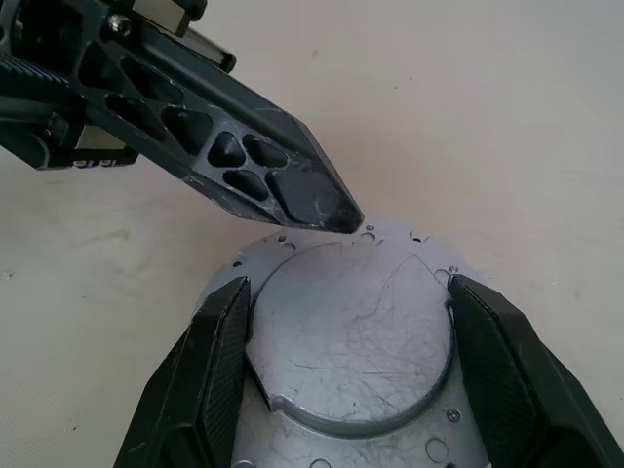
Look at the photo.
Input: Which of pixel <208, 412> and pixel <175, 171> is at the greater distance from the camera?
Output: pixel <175, 171>
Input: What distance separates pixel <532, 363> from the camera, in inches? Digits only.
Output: 3
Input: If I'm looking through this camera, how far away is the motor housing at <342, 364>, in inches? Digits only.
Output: 4
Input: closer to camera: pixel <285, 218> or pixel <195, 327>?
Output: pixel <195, 327>
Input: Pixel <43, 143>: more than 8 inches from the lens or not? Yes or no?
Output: no
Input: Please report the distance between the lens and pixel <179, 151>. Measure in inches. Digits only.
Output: 4
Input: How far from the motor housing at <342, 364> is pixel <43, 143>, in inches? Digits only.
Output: 4
